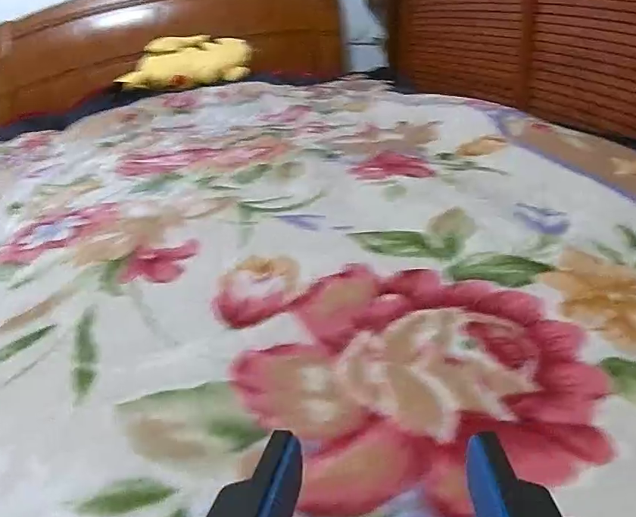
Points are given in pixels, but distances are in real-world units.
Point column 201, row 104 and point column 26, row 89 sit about 0.79 m from each other.
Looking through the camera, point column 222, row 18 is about 1.65 m away.
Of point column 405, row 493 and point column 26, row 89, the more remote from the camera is point column 26, row 89.
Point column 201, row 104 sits 1.40 m from the camera.
